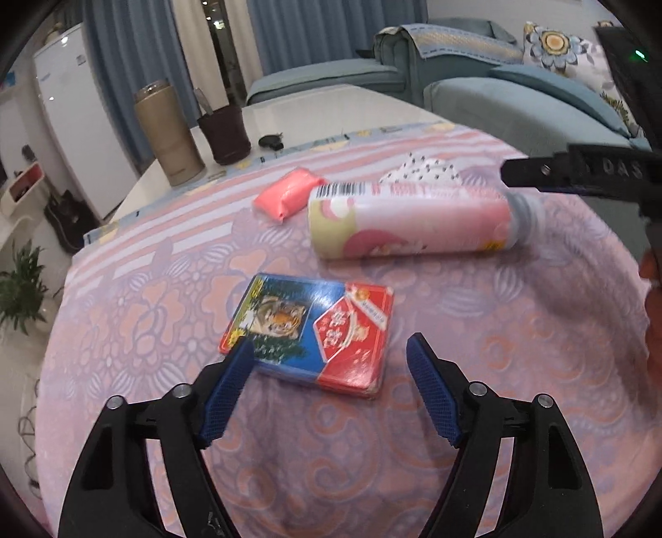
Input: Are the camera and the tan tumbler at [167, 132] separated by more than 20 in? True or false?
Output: false
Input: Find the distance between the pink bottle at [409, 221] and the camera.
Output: 5.6 in
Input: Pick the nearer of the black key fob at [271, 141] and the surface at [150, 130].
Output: the surface at [150, 130]
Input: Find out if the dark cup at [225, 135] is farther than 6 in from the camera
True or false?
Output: true
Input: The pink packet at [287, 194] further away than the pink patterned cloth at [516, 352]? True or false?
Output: true
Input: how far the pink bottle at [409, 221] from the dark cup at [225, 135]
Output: 13.2 in
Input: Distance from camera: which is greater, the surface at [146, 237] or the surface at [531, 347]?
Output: the surface at [146, 237]
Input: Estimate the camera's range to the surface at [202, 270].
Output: 7.9 in
